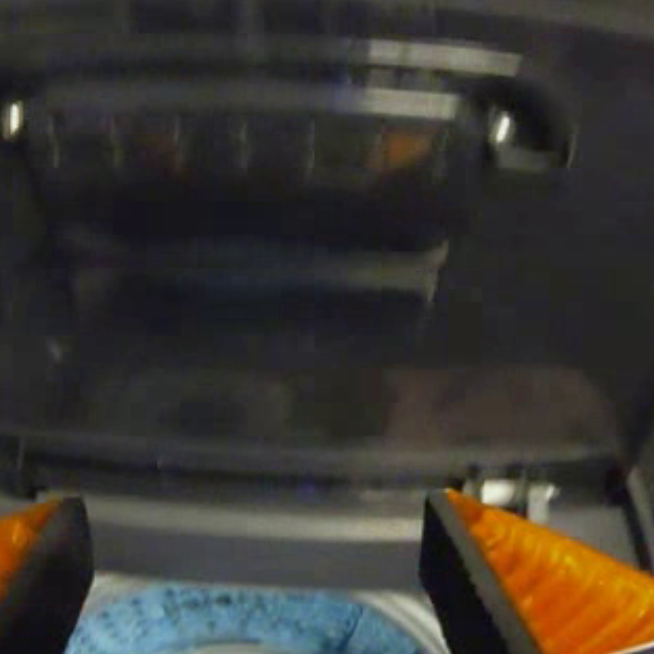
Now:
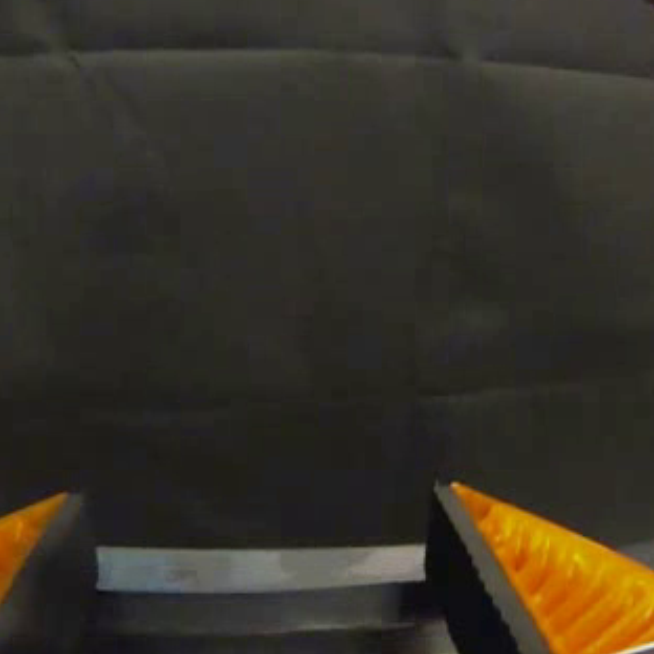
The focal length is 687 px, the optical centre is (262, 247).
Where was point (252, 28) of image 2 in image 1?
out of view
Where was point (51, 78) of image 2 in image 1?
out of view
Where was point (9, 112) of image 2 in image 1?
out of view
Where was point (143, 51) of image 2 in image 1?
out of view
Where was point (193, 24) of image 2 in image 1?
out of view
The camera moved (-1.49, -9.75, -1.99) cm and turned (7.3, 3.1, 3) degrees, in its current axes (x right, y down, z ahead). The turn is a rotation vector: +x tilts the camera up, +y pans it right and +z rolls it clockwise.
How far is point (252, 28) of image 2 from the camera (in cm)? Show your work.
Match in image 1: out of view, so can't triangulate
Depth by eye ≈ 50.5 cm
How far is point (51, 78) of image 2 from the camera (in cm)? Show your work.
Match in image 1: out of view, so can't triangulate
Depth by eye ≈ 49.9 cm
